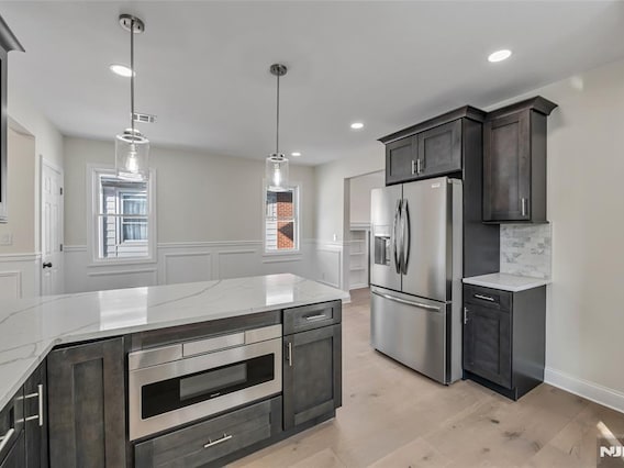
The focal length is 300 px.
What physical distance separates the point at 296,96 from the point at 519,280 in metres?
2.65

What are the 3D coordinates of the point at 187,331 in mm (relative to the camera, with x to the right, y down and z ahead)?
(-665, 520, 1626)

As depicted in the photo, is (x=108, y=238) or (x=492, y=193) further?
(x=108, y=238)

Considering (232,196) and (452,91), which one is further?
(232,196)

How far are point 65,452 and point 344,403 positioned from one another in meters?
1.81

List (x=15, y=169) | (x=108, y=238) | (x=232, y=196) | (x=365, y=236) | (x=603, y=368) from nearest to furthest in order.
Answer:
1. (x=603, y=368)
2. (x=15, y=169)
3. (x=108, y=238)
4. (x=232, y=196)
5. (x=365, y=236)

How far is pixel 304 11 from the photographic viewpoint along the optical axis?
5.85ft

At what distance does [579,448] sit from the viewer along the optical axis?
1907 millimetres

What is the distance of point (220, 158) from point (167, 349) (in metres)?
4.43

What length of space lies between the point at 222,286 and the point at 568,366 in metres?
2.99

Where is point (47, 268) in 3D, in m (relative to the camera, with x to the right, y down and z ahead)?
(-3.11, 0.41, 3.61)

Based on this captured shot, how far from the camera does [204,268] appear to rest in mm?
5338

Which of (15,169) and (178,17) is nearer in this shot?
(178,17)

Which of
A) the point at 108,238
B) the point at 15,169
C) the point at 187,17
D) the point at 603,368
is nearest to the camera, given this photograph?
the point at 187,17

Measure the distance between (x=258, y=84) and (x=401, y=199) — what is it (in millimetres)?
1731

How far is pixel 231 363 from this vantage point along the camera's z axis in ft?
5.80

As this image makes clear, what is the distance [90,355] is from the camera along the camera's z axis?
139cm

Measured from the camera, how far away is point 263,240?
5.87 meters

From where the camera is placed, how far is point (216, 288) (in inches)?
89.6

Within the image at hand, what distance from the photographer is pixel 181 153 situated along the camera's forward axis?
5.10 metres

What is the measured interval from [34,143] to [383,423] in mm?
4266

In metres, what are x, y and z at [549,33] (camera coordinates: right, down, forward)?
(1.55, -1.31, 1.96)

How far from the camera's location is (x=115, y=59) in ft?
7.59
